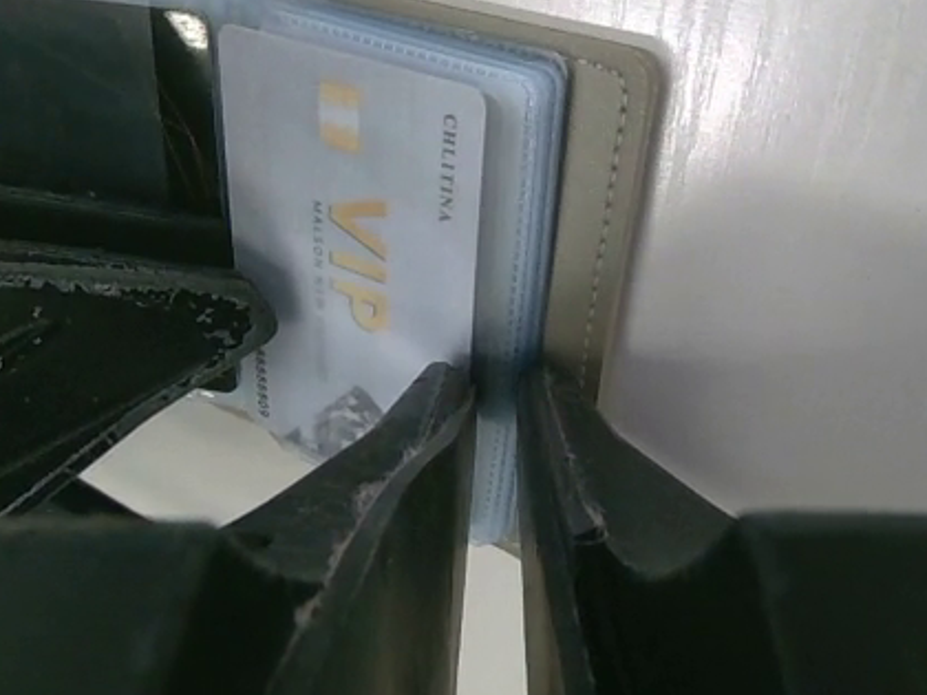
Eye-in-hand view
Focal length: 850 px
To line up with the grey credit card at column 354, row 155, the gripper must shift left.
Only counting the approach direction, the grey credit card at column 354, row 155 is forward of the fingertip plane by 2.4 cm.
